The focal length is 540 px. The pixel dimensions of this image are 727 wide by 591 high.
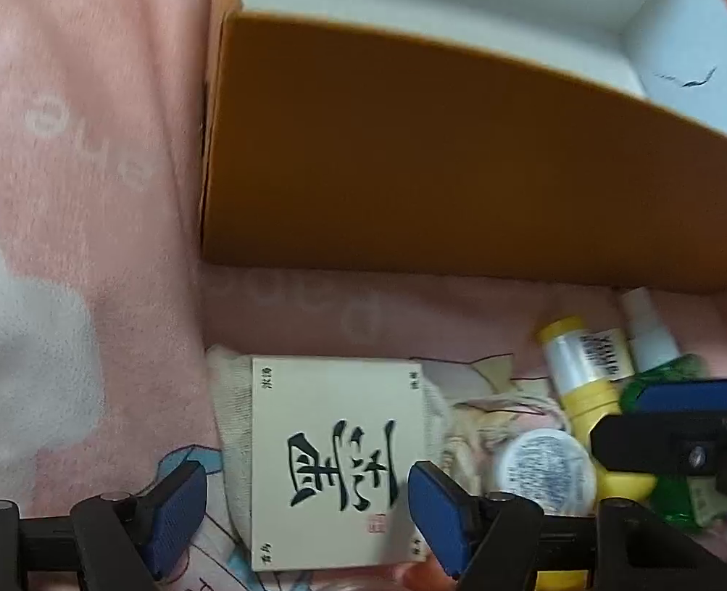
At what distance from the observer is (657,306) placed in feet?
0.793

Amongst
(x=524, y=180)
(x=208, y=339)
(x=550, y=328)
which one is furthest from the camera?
(x=550, y=328)

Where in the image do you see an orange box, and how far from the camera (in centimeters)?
(450, 166), 14.2 centimeters

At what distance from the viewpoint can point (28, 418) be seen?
10.3 centimetres

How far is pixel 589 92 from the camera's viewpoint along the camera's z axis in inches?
4.48

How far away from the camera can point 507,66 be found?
107 mm

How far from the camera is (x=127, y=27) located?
0.180 meters

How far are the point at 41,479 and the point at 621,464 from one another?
156 millimetres

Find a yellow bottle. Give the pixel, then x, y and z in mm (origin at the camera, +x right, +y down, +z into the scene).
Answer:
(584,369), at (90, 28, 206)

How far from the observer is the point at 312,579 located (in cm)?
15.2

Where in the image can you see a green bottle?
(660, 369)

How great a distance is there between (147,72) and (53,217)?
3.30 inches

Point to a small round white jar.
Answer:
[548, 470]

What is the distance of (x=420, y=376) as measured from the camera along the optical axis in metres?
0.177

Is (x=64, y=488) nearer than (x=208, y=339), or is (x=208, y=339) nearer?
(x=64, y=488)

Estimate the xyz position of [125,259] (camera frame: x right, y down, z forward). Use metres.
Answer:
(-0.064, -0.011, 0.136)

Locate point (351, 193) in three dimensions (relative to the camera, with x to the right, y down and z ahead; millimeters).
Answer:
(-3, -29, 151)

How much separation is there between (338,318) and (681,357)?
6.30 inches

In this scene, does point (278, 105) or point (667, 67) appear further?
point (667, 67)

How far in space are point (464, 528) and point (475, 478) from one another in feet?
0.267

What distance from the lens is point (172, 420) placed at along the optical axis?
13.2 centimetres
